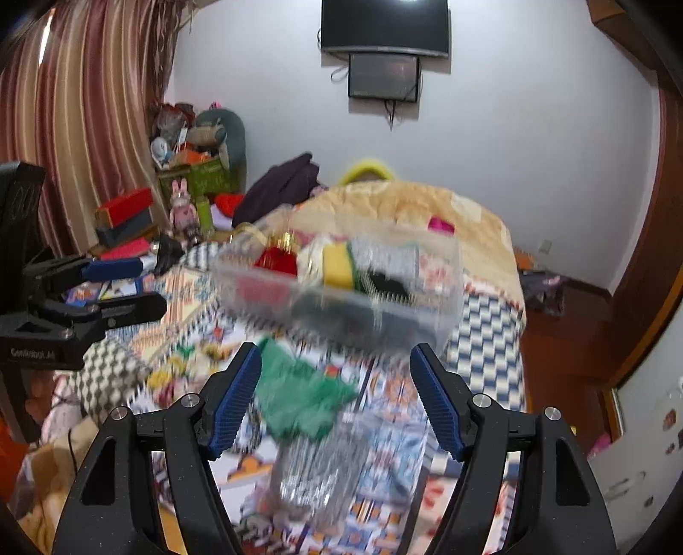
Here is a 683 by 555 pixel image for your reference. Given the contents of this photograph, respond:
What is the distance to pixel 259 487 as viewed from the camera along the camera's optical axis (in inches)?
5.85

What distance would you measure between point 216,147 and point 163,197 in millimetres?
520

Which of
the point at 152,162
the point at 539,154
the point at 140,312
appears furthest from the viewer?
the point at 152,162

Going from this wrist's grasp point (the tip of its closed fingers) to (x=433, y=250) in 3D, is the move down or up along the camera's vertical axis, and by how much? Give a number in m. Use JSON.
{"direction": "up", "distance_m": 0.079}

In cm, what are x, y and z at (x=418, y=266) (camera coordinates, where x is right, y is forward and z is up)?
(11.5, 34.5, 2.2)

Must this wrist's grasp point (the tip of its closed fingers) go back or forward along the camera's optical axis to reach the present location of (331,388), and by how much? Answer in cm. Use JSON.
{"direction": "forward", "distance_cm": 7.0}

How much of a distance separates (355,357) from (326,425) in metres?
0.096

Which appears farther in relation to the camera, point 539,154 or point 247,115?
point 247,115

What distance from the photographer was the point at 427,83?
1.105m

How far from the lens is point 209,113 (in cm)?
147.3

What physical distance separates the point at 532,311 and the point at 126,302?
5.549 ft

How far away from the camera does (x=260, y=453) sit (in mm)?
173

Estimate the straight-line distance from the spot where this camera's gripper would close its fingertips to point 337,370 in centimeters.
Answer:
12.1

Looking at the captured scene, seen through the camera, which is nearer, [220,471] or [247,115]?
[220,471]

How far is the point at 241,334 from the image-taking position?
11.01 inches

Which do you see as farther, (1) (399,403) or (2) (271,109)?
(2) (271,109)

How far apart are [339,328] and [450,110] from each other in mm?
1516

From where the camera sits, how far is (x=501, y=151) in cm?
117.6

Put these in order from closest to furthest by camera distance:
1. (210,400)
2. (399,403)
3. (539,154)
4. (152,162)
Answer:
(210,400), (399,403), (539,154), (152,162)

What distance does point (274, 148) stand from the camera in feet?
5.306

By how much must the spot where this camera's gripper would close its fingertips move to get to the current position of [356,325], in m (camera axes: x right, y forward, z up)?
(0.019, 0.103, -0.001)

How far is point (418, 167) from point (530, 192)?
0.756m

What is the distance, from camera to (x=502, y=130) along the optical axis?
3.606ft

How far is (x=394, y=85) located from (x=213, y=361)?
4.993ft

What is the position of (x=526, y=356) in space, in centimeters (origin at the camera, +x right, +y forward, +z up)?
(91.9, 98.0, -34.9)

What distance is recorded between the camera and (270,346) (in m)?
0.241

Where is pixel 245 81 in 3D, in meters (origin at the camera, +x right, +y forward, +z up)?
(-0.614, 1.358, 1.400)
